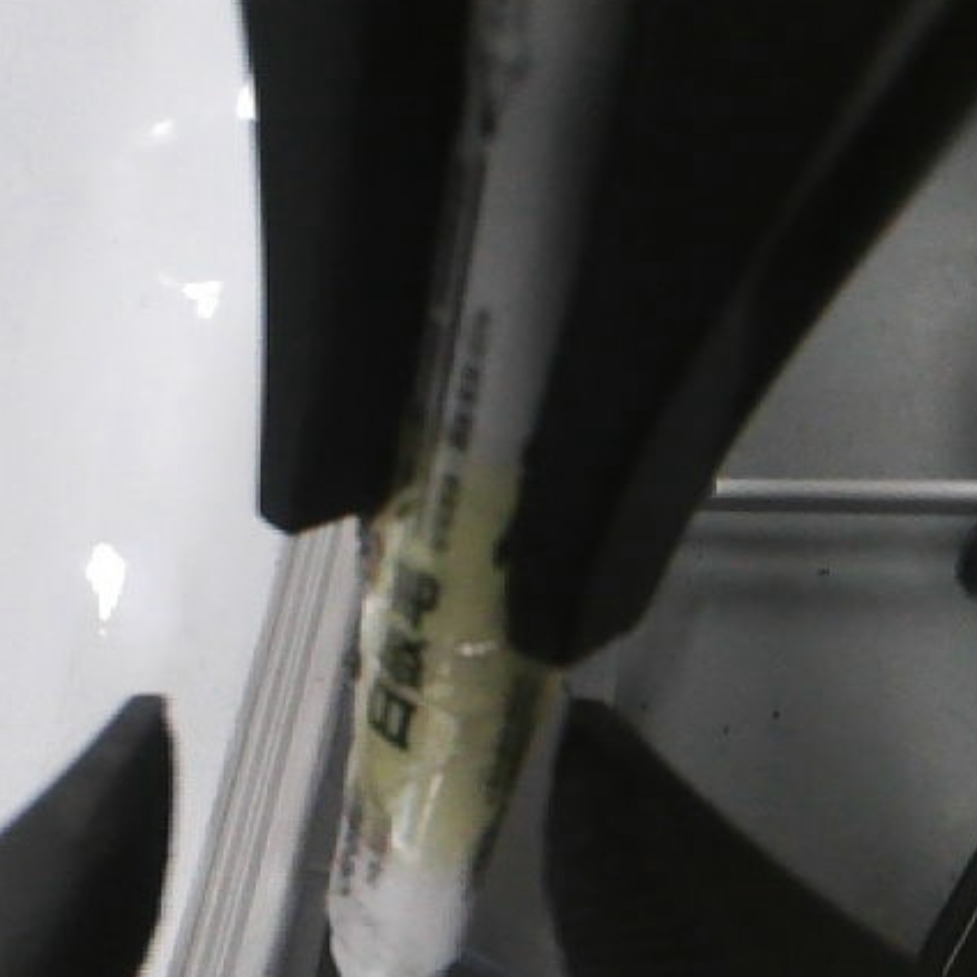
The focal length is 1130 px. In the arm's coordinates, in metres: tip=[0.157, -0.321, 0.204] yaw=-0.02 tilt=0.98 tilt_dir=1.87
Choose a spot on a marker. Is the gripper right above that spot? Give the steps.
Marker: pixel (420, 736)
Where the gripper would land: (359, 779)
Error right in the image ≈ 0.012 m
Error up in the image ≈ -0.001 m
Image right, in the arm's axes = (cos(yaw), sin(yaw)) = (cos(-0.02), sin(-0.02)) = (1.000, -0.020)
Image up, in the arm's axes = (-sin(yaw), cos(yaw)) = (0.020, 1.000)
Move = error right · image right + error up · image up = 0.012 · (1.000, -0.020) + (-0.001) · (0.020, 1.000) = (0.012, -0.001) m
Target = tip + move = (0.157, -0.321) + (0.012, -0.001) = (0.169, -0.322) m
Length of the move = √(0.012² + (-0.001)²) = 0.012 m
Lined up (within 0.02 m)? 0.012 < 0.02, so yes
